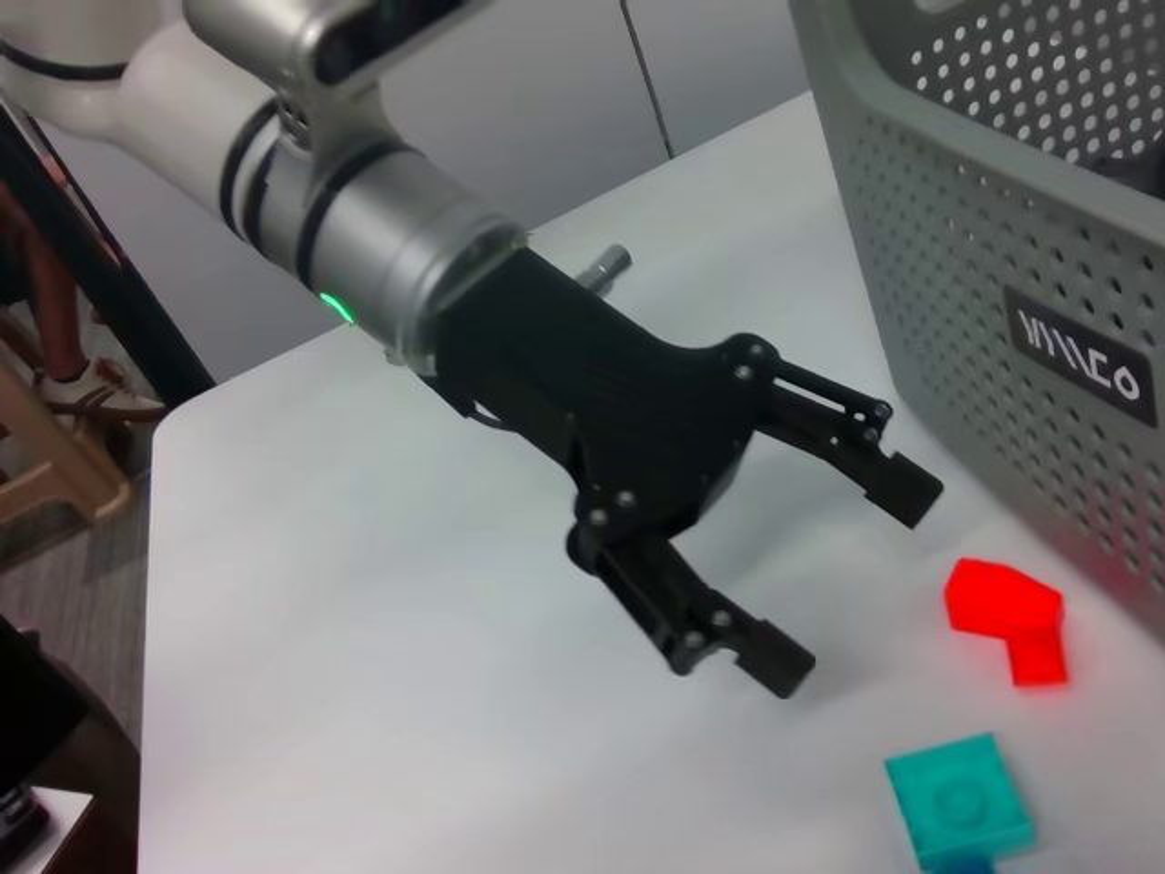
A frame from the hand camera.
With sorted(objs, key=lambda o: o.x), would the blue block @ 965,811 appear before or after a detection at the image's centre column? after
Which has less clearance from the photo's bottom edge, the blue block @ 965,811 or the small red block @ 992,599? the blue block
